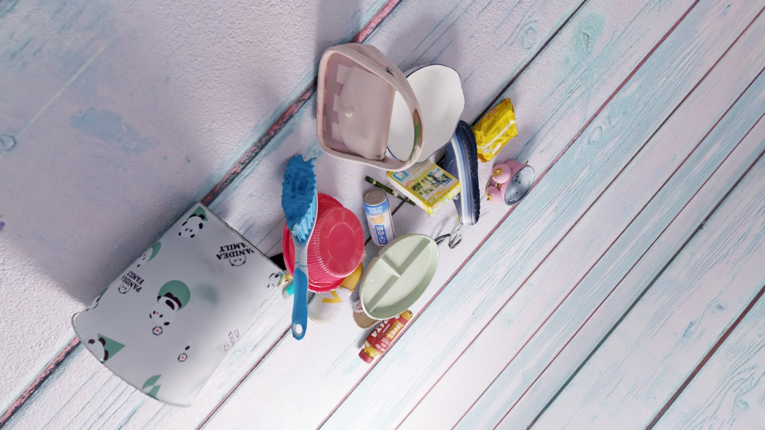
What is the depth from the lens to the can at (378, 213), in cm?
118.2
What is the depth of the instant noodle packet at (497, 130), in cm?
128.8
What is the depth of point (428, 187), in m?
1.12
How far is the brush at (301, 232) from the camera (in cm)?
93.0
